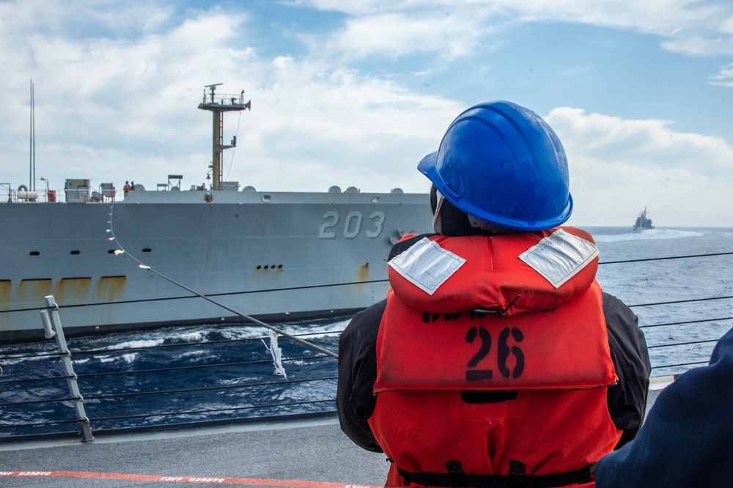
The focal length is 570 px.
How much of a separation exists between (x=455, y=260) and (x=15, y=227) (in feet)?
54.5

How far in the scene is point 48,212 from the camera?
1487 cm

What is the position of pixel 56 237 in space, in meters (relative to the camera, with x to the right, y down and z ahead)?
(-8.17, -0.18, 14.98)

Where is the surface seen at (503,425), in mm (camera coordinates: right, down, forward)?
(235, 312, 977)

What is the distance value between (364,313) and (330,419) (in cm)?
250

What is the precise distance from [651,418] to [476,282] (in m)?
0.36

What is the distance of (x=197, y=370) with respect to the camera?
13219mm

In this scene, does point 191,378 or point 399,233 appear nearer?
point 191,378

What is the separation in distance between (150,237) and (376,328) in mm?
15688

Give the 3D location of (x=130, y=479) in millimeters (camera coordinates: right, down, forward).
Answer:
(-1164, 1161, 2797)

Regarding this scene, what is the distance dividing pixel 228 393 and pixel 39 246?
23.7ft

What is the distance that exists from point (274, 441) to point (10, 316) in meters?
15.4

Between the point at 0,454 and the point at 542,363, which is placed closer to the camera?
the point at 542,363

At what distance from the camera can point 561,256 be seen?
101 centimetres

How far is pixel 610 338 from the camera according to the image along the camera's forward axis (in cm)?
103

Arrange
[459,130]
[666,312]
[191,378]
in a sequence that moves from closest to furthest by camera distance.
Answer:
[459,130], [191,378], [666,312]

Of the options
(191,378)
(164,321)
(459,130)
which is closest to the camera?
(459,130)

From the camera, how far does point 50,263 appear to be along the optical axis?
593 inches

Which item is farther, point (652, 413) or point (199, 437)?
point (199, 437)

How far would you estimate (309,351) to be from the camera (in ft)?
48.4

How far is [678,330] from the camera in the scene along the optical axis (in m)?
18.5

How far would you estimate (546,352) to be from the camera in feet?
3.16

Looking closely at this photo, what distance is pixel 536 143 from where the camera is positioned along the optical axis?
43.4 inches
